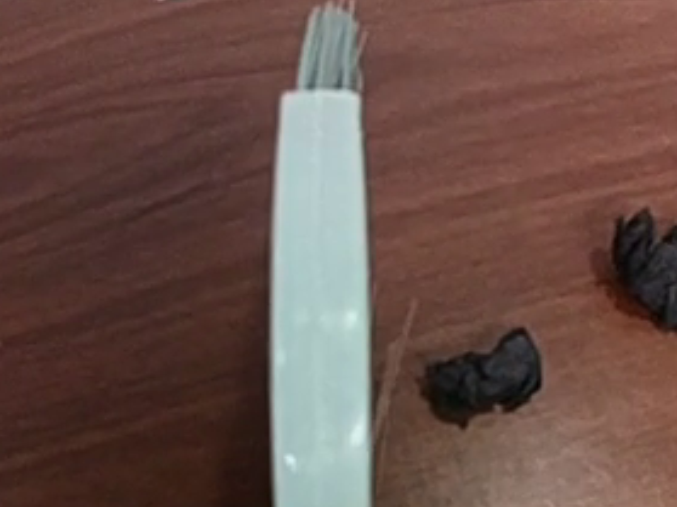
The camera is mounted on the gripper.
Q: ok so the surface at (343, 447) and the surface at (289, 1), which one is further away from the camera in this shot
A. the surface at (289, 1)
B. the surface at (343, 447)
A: A.
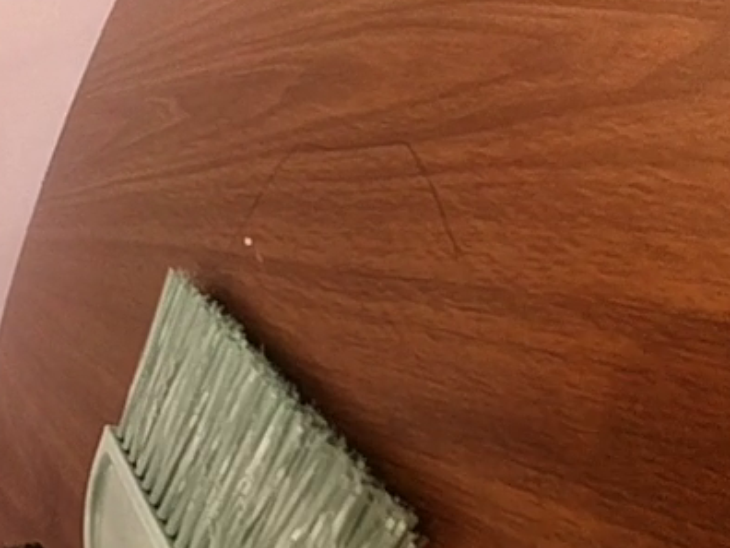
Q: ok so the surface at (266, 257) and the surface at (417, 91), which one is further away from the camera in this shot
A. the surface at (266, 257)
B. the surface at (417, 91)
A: A.
